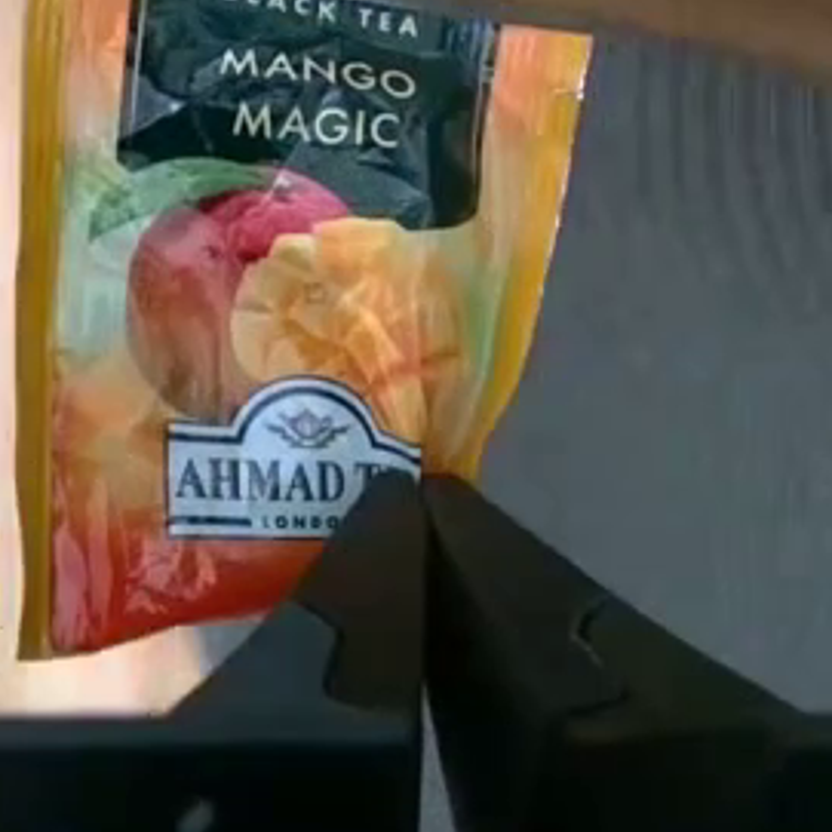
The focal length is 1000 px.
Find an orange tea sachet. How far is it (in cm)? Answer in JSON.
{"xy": [299, 142], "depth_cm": 11.0}
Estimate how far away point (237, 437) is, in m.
0.106
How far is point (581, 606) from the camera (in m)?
0.073
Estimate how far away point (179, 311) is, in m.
0.106
